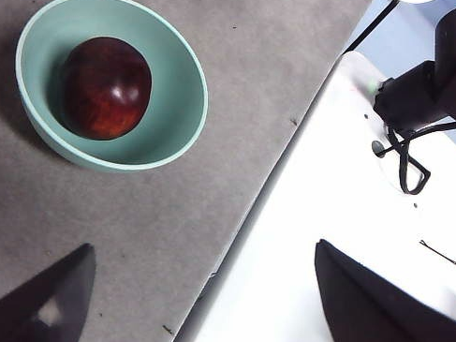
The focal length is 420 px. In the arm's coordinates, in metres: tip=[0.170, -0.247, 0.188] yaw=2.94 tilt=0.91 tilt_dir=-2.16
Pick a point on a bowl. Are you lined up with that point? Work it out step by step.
Bowl: pixel (171, 81)
Spot straight below the gripper: (87, 314)
Error right in the image ≈ 0.034 m
Error up in the image ≈ 0.158 m
Image right, in the arm's axes = (cos(yaw), sin(yaw)) = (cos(2.94), sin(2.94)) = (-0.980, 0.200)
Image up, in the arm's axes = (-sin(yaw), cos(yaw)) = (-0.200, -0.980)
Move = error right · image right + error up · image up = 0.034 · (-0.980, 0.200) + 0.158 · (-0.200, -0.980) = (-0.065, -0.148) m
Target = tip + move = (0.170, -0.247) + (-0.065, -0.148) = (0.105, -0.395) m
Length of the move = √((-0.065)² + (-0.148)²) = 0.162 m
Lined up (within 0.02 m)? 0.162 ≥ 0.02, so no
